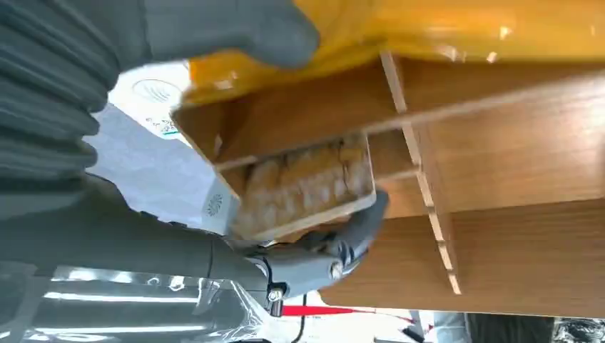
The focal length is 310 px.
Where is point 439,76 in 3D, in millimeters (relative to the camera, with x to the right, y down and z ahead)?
(48, -34, 107)

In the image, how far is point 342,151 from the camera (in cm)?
11.2

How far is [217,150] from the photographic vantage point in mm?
155

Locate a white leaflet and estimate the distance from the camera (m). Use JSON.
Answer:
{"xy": [151, 93], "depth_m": 0.182}

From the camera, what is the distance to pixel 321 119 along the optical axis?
0.421ft

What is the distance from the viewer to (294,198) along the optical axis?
9.9 cm

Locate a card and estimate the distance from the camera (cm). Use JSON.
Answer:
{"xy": [307, 187], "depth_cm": 10.2}

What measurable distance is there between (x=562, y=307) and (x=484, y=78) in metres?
0.135

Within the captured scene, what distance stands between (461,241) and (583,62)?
0.129 meters

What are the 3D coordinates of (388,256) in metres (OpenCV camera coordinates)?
(0.058, 0.056, 0.209)

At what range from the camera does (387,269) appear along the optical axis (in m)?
0.205

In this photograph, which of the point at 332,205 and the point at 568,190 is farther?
the point at 568,190

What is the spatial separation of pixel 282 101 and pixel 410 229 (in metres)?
0.126

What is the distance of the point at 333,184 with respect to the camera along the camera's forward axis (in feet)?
0.314

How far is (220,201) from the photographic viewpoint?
1.182m

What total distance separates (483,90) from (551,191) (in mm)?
116

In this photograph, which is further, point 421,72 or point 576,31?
point 421,72

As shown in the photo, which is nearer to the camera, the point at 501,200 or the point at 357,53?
the point at 357,53

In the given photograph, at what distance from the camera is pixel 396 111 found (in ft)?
0.363
